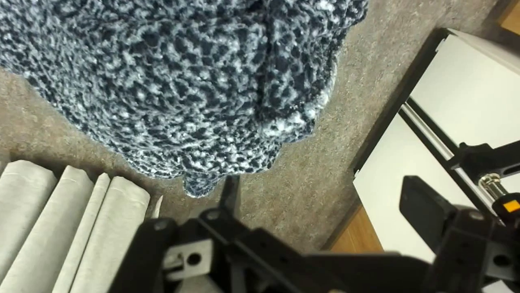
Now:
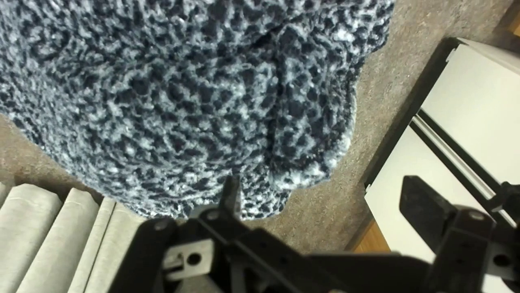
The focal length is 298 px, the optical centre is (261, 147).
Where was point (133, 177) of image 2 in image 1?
[141, 123]
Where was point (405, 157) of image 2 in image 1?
[393, 144]
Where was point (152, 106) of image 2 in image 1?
[161, 56]
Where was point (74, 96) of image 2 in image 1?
[93, 48]
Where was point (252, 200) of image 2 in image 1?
[243, 154]
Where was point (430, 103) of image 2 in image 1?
[418, 92]
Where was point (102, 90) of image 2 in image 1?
[118, 42]
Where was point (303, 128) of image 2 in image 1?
[287, 81]
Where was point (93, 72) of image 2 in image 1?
[110, 27]
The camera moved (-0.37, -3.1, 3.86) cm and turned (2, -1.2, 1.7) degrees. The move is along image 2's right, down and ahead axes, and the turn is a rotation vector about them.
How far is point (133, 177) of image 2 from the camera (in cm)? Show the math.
Same point in image 1: (141, 123)
Lens distortion: small
Corrected for the turn = (141, 123) rotated by (-2, 1.2, -1.7) degrees = (148, 137)
Parallax in y = 137 − 177 = -40 px
Pixels from centre = 137 − 147 = -10 px
Depth = (focal length × move down − pixels from centre × move ahead) ÷ parallax = (298 × (-3.1) − (-10) × 3.86) ÷ (-40) = (-923.8 − (-38.6)) ÷ (-40) = -885.2 ÷ (-40) = 22.1 cm
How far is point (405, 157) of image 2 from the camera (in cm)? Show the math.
Same point in image 1: (393, 144)
Lens distortion: small
Corrected for the turn = (393, 144) rotated by (-2, 1.2, -1.7) degrees = (401, 150)
Parallax in y = 150 − 157 = -7 px, too small to triangulate
Estimated depth ≈ 129.6 cm
